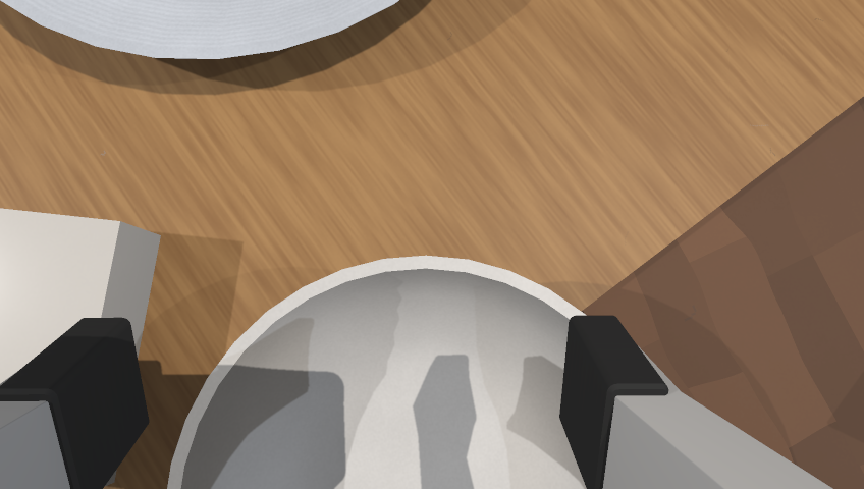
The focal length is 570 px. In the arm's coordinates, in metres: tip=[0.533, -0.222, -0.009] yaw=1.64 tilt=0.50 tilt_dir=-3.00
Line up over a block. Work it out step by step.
Block: pixel (68, 279)
Going straight down, the gripper lands at: (387, 356)
Error right in the picture ≈ -0.077 m
Error up in the picture ≈ 0.020 m
Picture right, in the arm's axes = (cos(yaw), sin(yaw)) = (cos(1.64), sin(1.64)) = (-0.069, 0.998)
Picture up, in the arm's axes = (-sin(yaw), cos(yaw)) = (-0.998, -0.069)
Move = error right × picture right + error up × picture up = -0.077 × (-0.069, 0.998) + 0.020 × (-0.998, -0.069) = (-0.015, -0.078) m
Goal = tip + move = (0.533, -0.222) + (-0.015, -0.078) = (0.518, -0.300) m
Length of the move = √((-0.015)² + (-0.078)²) = 0.079 m
Lined up before the move (within 0.02 m)? 0.079 ≥ 0.02, so no
